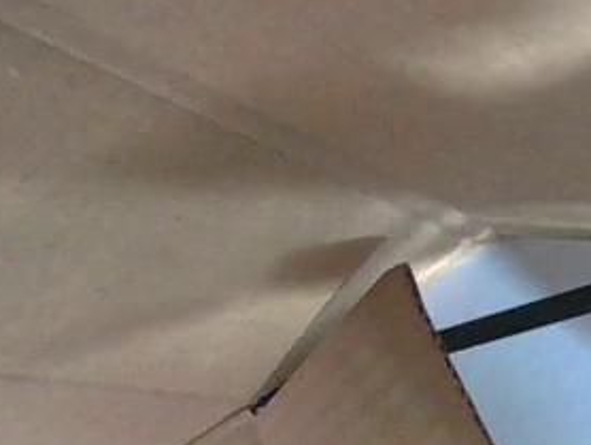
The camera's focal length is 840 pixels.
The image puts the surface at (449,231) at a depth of 124 millimetres.
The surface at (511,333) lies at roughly 122 millimetres from the camera.
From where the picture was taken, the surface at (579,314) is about 116 millimetres away.
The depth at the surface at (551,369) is 117 millimetres.
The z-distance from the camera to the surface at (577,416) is 113 millimetres.
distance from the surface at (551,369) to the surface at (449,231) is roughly 25 millimetres
